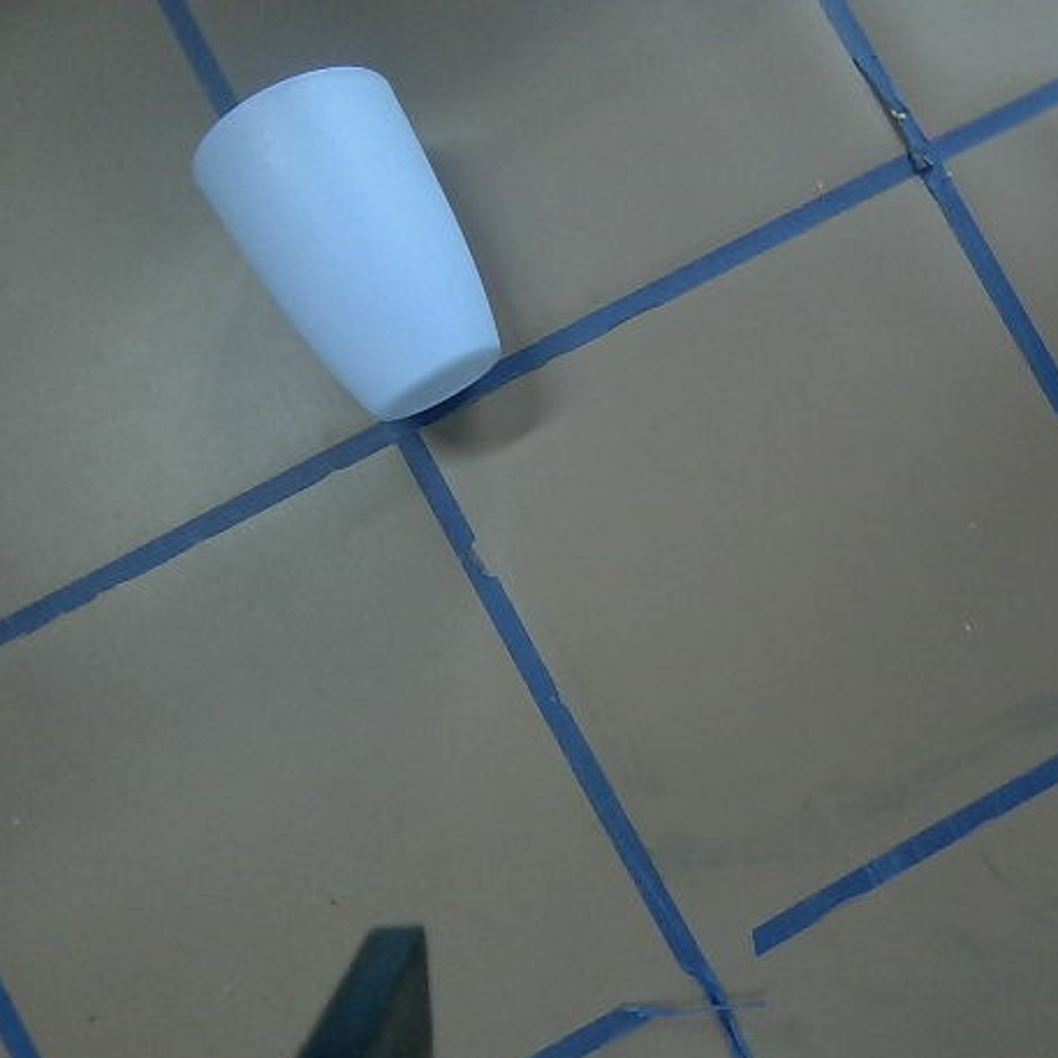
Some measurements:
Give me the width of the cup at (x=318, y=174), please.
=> 6.9 cm
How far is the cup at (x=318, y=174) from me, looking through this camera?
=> 36.0 cm
